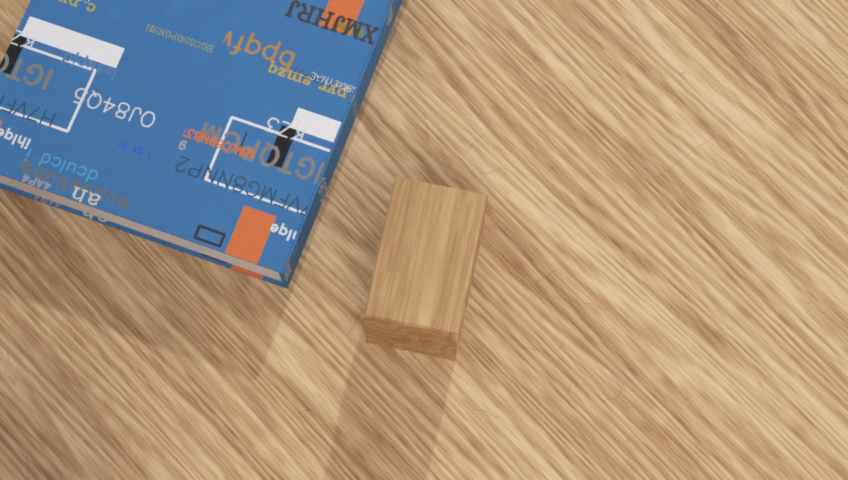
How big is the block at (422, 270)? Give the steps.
Real size ~ 7.1 cm
Edge pixels: (406, 350), (441, 186)
Apparent size = sqrt((441 - 406)**2 + (350 - 186)**2) = 168 px
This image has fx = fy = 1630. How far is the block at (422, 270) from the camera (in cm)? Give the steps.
Distance from the camera = focal length * real size / apparent size = 1630 * 7.1 / 168 = 68.9 cm
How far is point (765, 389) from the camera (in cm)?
68.9
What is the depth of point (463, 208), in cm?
66.2
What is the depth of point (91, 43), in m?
0.707
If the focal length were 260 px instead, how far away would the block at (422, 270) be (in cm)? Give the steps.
Distance from the camera = focal length * real size / apparent size = 260 * 7.1 / 168 = 11.0 cm
